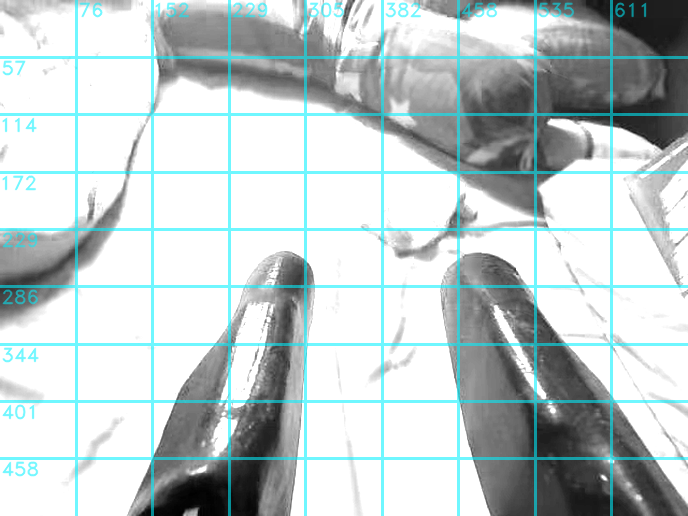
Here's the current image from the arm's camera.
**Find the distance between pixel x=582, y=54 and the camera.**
Around 33.2in

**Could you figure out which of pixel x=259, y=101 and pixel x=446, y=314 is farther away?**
Pixel x=259, y=101

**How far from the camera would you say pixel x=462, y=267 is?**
Around 3.7in

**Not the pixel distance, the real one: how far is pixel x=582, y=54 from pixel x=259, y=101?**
Around 25.4in

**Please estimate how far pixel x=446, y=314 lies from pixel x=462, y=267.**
Around 0.6in

